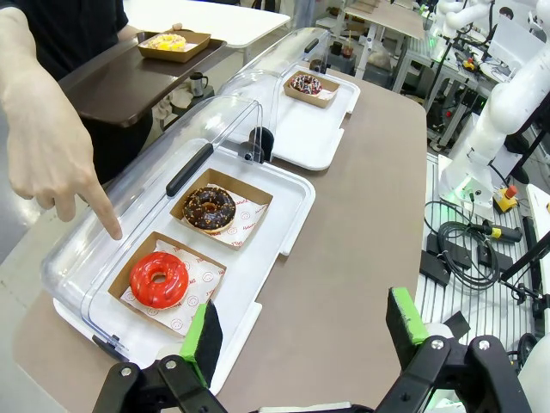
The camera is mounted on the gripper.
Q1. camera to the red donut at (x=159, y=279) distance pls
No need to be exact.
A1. 45 cm.

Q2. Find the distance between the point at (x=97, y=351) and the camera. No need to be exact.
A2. 38 cm.

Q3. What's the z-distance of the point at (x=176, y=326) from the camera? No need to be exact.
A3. 43 cm.

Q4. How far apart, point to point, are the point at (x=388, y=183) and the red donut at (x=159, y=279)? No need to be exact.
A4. 53 cm.

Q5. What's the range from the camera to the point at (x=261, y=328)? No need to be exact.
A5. 45 cm.

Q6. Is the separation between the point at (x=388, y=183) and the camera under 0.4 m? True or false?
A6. False.

